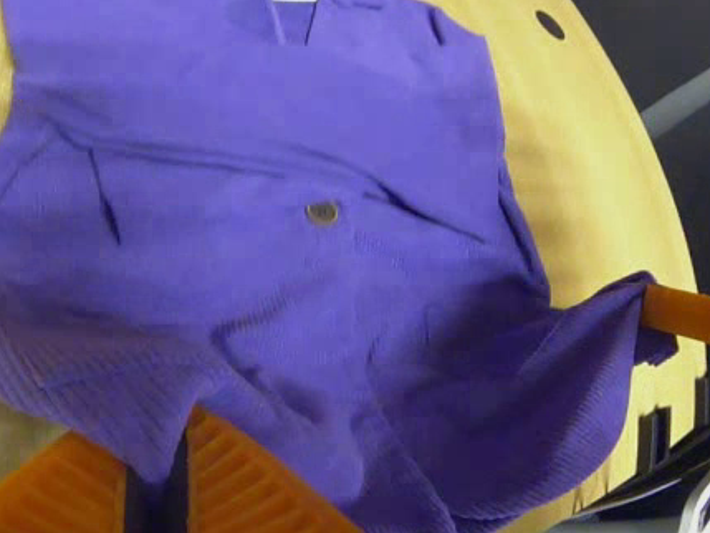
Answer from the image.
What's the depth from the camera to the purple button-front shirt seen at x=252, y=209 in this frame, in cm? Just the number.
32.8
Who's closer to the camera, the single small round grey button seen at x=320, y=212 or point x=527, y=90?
single small round grey button seen at x=320, y=212
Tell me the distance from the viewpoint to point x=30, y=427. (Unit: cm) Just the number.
22.8
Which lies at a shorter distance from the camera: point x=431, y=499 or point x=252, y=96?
point x=431, y=499
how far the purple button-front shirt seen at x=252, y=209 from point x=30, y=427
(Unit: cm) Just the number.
19.9
